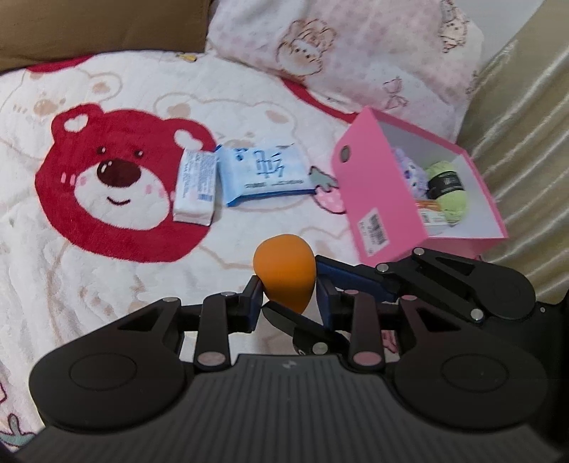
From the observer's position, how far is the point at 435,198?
0.440 meters

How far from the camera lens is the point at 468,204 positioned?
434 millimetres

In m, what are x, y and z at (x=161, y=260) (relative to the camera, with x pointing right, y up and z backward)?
(-0.119, -0.039, -0.230)

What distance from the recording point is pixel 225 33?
38.5 centimetres

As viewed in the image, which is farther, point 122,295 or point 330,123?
point 330,123

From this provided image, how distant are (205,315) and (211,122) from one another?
324 millimetres

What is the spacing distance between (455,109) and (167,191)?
2.131ft

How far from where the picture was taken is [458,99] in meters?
0.506

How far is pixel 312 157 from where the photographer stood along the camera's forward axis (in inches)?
15.50

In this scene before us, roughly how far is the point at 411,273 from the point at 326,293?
0.054 metres

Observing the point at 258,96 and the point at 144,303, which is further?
the point at 258,96

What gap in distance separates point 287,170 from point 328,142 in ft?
0.419

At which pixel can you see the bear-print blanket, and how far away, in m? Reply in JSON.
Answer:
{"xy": [107, 249], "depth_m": 0.207}

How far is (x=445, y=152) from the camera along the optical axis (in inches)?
17.40

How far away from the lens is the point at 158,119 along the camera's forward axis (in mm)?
308

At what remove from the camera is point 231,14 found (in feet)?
1.198

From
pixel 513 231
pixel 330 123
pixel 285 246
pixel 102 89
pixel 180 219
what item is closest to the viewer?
pixel 285 246

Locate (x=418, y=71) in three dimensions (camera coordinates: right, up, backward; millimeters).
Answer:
(284, 321, -460)
